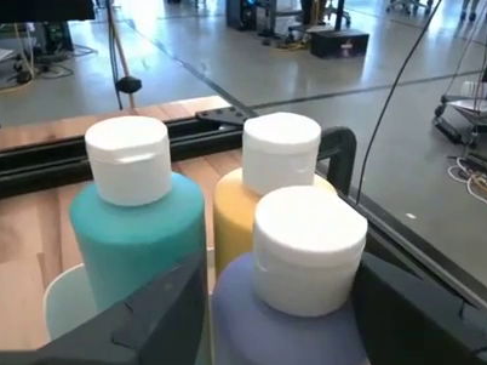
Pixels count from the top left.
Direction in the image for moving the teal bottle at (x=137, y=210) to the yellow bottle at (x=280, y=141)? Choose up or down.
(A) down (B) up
(B)
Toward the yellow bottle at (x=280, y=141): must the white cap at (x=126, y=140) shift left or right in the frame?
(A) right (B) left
(A)
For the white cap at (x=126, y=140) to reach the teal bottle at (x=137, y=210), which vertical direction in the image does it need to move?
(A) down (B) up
(A)
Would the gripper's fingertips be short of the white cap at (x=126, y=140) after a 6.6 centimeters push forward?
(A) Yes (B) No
(B)
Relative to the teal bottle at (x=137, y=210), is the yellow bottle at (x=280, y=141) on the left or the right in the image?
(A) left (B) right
(B)
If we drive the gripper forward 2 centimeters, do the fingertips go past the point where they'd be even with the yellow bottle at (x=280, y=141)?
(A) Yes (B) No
(B)
